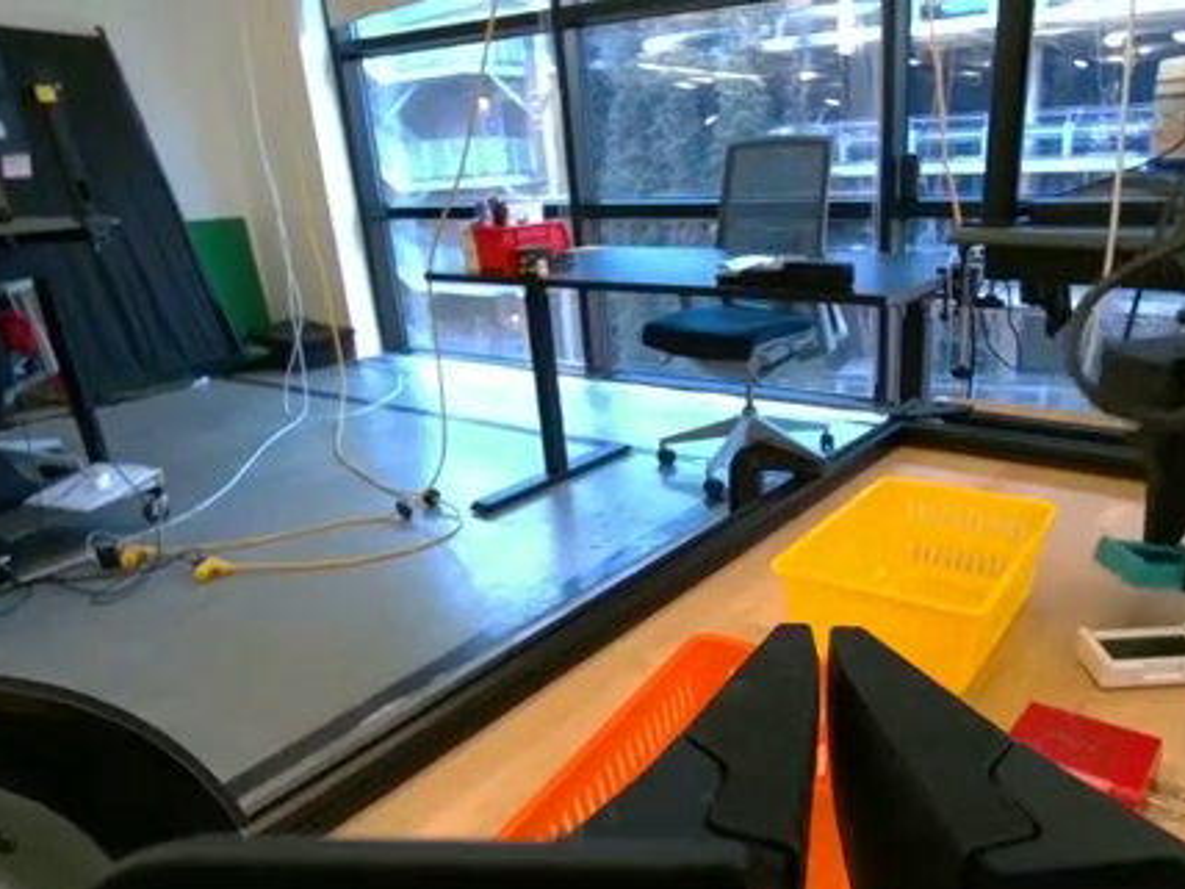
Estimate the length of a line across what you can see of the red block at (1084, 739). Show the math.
Physical size ≈ 5.7 cm
Endpoints: (1028, 706), (1153, 779)
Size in the image = √((1153 − 1028)² + (779 − 706)²) = 145 px
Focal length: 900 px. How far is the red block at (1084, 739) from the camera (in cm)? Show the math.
Distance from the camera = focal length × physical size ÷ size in the image = 900 × 5.7 ÷ 145 = 35.4 cm
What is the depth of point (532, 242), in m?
2.654
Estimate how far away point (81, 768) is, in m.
0.172
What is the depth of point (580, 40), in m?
3.879
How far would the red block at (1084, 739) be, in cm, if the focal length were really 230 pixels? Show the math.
Distance from the camera = focal length × physical size ÷ size in the image = 230 × 5.7 ÷ 145 = 9.0 cm
